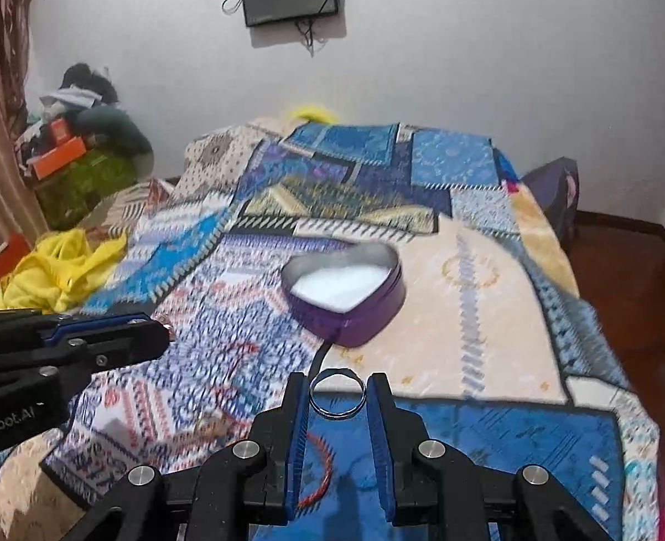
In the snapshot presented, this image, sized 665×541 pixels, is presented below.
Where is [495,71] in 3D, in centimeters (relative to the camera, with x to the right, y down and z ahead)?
(68.7, -86.1, 115.6)

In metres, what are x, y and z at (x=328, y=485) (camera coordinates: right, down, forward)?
(-0.002, 0.110, 0.150)

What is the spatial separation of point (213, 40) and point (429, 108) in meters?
1.017

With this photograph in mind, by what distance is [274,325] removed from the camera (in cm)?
27.3

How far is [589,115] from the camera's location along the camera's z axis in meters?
1.138

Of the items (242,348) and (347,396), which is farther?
(242,348)

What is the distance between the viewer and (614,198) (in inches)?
52.81

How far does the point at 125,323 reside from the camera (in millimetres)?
141

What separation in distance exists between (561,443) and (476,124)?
1.488m

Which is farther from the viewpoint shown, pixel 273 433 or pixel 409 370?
pixel 409 370

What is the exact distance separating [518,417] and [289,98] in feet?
5.027

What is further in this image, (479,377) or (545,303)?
(545,303)

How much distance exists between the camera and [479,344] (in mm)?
215

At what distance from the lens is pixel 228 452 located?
7.2 centimetres

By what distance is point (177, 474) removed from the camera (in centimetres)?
6.6

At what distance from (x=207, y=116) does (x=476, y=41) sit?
1273 mm

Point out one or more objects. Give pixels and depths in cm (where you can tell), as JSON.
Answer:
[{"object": "plain silver band ring", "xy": [337, 392]}, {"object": "yellow cloth", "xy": [61, 267], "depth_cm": 54.0}]

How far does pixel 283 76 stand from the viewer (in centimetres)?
133.6
